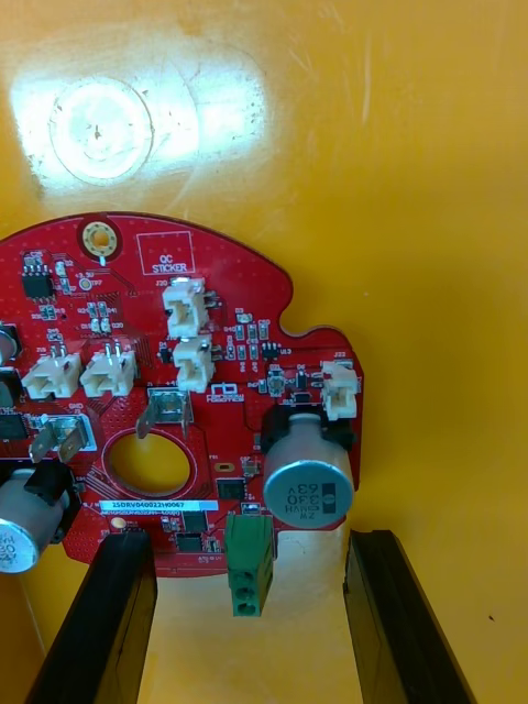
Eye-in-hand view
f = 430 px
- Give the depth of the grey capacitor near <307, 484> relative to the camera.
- 7.4 centimeters
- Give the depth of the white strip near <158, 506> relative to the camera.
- 10.1 centimeters
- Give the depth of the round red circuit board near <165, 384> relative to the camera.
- 8.6 centimeters
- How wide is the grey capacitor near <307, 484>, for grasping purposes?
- 1.5 centimeters
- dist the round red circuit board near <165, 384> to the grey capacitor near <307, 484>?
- 3.3 centimeters
